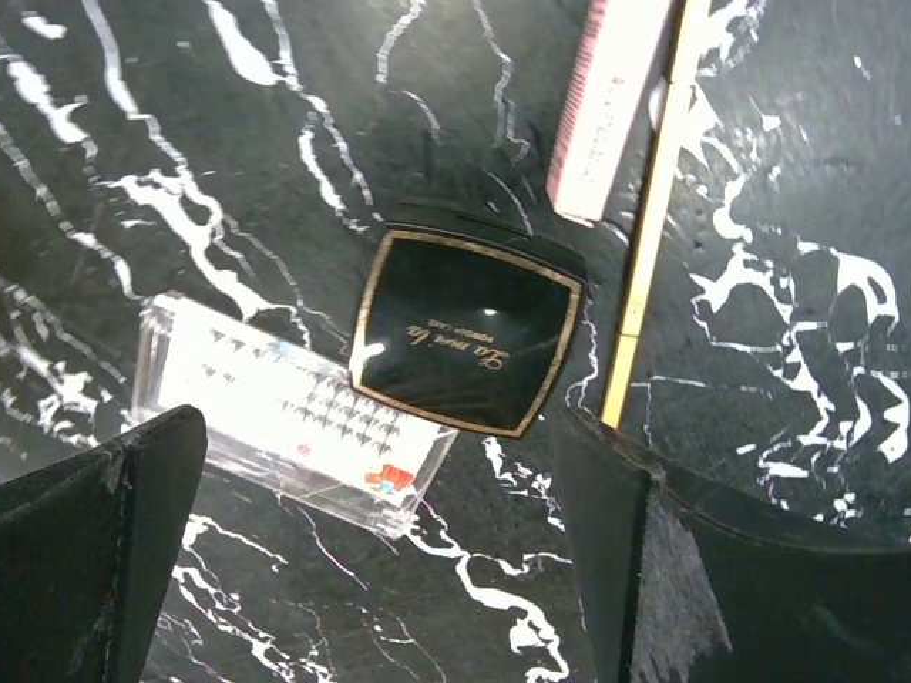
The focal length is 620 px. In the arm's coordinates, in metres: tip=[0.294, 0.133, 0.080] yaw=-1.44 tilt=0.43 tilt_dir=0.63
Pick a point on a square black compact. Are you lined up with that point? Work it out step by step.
Square black compact: pixel (467, 330)
Where the gripper would land: (414, 330)
Error right in the image ≈ 0.016 m
Error up in the image ≈ 0.002 m
Image right, in the arm's axes = (cos(yaw), sin(yaw)) = (cos(-1.44), sin(-1.44)) = (0.130, -0.991)
Image up, in the arm's axes = (-sin(yaw), cos(yaw)) = (0.991, 0.130)
Move = error right * image right + error up * image up = 0.016 * (0.130, -0.991) + 0.002 * (0.991, 0.130) = (0.004, -0.016) m
Goal = tip + move = (0.294, 0.133) + (0.004, -0.016) = (0.298, 0.117) m
Length of the move = sqrt(0.004^2 + (-0.016)^2) = 0.016 m
Lined up (within 0.02 m)? 0.016 < 0.02, so yes
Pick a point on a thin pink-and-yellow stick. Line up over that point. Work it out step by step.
Thin pink-and-yellow stick: pixel (654, 214)
Where the gripper would land: (414, 330)
Error right in the image ≈ 0.066 m
Error up in the image ≈ 0.037 m
Image right, in the arm's axes = (cos(yaw), sin(yaw)) = (cos(-1.44), sin(-1.44)) = (0.130, -0.991)
Image up, in the arm's axes = (-sin(yaw), cos(yaw)) = (0.991, 0.130)
Move = error right * image right + error up * image up = 0.066 * (0.130, -0.991) + 0.037 * (0.991, 0.130) = (0.045, -0.061) m
Goal = tip + move = (0.294, 0.133) + (0.045, -0.061) = (0.339, 0.072) m
Length of the move = sqrt(0.045^2 + (-0.061)^2) = 0.076 m
Already lined up (within 0.02 m)? 0.076 >= 0.02, so no
